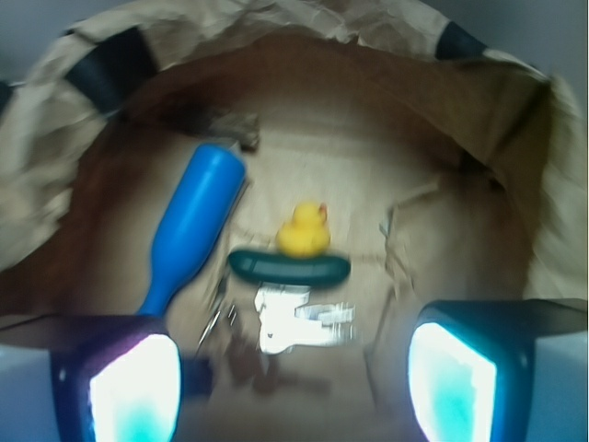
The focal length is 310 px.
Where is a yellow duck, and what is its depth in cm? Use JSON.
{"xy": [304, 237], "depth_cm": 17.7}
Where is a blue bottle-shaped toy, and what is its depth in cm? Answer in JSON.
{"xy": [207, 191], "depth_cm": 17.0}
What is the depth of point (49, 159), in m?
0.118
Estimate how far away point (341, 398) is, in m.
0.177
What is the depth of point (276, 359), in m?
0.181
